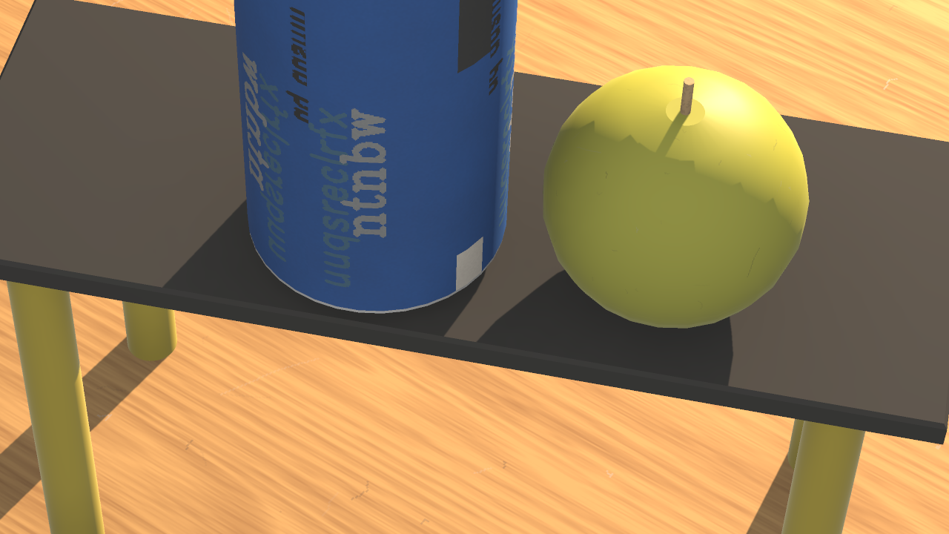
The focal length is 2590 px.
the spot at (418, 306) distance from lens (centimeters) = 64.2
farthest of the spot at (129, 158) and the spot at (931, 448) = spot at (931, 448)
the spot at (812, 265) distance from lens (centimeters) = 66.0
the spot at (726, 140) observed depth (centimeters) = 60.7
